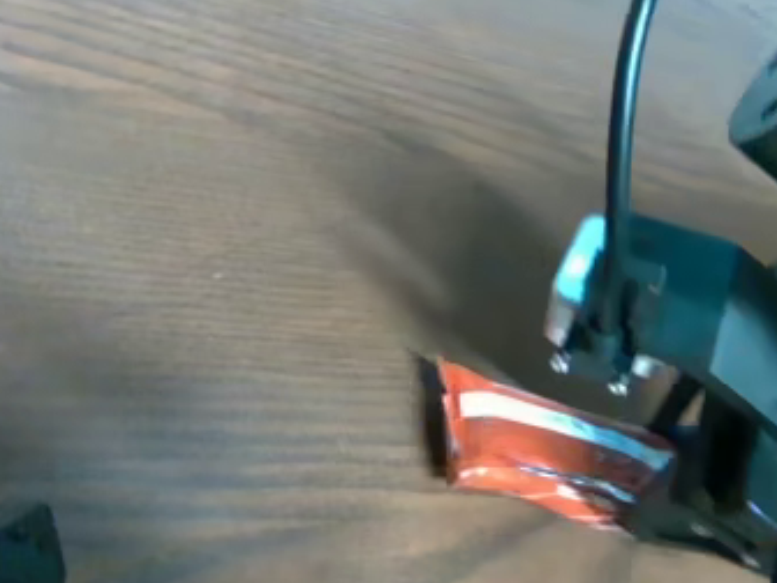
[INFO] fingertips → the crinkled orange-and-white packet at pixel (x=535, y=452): 20.7 centimetres
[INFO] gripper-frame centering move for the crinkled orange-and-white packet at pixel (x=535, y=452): right: 4.8 centimetres; down: 11.6 centimetres
